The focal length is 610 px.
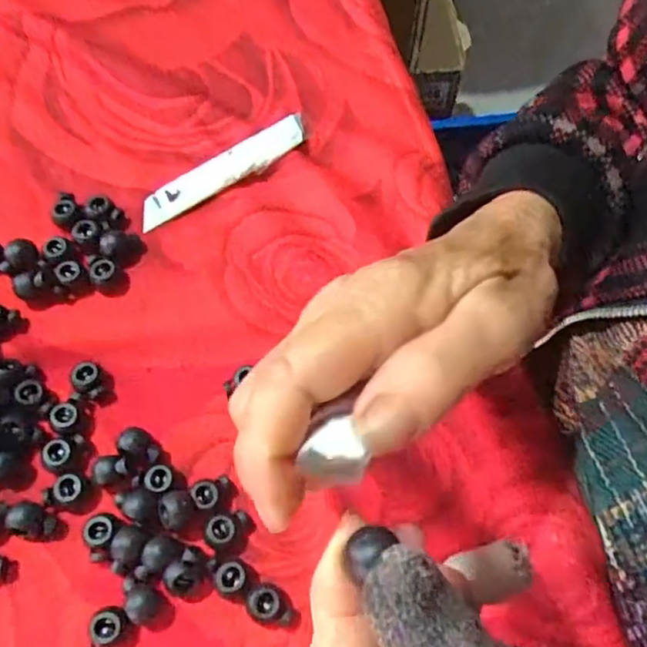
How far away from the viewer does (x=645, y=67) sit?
26.7 centimetres

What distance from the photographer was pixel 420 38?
929mm

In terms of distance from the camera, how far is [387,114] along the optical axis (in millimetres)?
357

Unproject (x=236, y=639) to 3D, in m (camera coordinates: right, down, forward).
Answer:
(-0.036, 0.129, 0.248)

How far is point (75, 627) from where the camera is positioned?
0.804 ft

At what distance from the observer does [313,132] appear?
1.126 ft

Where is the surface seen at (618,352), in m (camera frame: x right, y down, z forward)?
(0.110, 0.011, 0.227)

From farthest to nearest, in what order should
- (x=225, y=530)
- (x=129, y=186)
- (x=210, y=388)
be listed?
(x=129, y=186) > (x=210, y=388) > (x=225, y=530)

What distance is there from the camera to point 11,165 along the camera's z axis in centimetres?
33.4

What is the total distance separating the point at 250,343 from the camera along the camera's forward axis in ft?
0.976

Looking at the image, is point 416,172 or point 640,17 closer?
point 640,17

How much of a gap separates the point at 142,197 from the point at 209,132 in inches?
2.11

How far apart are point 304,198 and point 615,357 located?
17.4 centimetres

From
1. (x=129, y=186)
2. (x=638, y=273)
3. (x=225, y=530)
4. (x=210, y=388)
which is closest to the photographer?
(x=638, y=273)

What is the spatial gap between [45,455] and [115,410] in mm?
35

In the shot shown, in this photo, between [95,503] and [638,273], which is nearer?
[638,273]

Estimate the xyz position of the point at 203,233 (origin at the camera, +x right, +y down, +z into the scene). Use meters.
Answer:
(-0.063, -0.047, 0.319)

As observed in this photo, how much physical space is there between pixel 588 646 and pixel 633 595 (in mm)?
31

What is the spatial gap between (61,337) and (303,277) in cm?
12.1

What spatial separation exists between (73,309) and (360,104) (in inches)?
7.79

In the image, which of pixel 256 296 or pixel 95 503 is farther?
pixel 256 296

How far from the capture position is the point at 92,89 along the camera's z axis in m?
0.355

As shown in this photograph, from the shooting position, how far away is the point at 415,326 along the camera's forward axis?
0.170 metres
